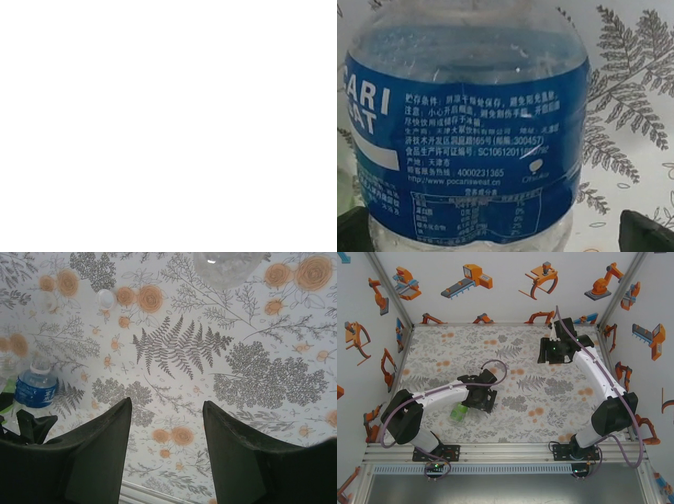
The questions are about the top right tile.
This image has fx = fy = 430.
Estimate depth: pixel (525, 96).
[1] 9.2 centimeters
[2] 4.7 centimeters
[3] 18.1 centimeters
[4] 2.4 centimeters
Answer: 1
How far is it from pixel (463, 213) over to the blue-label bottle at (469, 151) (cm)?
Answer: 1.6 centimeters.
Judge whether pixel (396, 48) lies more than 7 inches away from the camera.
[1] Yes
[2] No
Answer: 2
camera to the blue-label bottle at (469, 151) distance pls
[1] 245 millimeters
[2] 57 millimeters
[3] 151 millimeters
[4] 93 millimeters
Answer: 4
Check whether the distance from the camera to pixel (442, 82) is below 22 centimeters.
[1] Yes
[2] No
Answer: 1
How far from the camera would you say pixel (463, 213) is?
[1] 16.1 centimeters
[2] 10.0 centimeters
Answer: 2
